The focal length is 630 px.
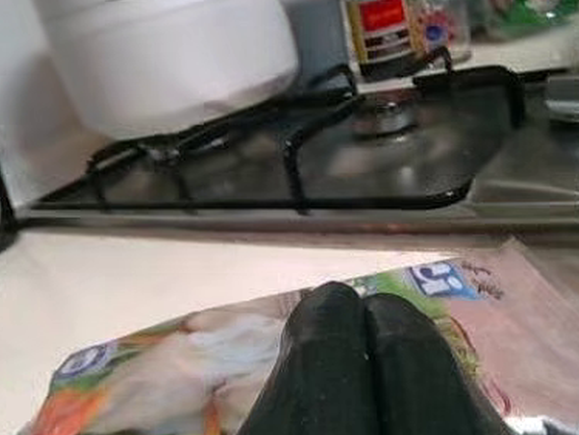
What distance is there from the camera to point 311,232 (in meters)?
0.341

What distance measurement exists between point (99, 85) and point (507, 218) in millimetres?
325

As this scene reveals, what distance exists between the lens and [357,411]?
0.065 metres

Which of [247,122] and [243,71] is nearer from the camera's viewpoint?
[243,71]

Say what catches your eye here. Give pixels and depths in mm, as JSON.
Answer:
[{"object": "packet", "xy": [116, 404], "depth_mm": 177}]

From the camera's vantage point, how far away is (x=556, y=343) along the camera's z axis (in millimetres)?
170

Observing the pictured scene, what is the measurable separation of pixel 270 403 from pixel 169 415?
106 millimetres

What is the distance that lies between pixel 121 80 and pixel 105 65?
1.5cm

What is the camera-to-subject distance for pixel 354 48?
2.340 ft

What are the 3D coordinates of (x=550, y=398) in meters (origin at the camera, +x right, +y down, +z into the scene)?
(0.064, 0.044, 0.148)

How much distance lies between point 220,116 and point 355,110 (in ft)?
0.365

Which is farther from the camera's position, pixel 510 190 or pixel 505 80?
pixel 505 80

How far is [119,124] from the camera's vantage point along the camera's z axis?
48.0cm

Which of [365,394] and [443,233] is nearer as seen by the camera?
[365,394]

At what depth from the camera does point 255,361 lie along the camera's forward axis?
18.2 cm

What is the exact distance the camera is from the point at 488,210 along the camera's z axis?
27.9cm

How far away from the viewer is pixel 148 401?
0.575 ft

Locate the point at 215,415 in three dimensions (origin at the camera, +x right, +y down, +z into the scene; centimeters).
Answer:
(-1.9, 5.2, 16.2)
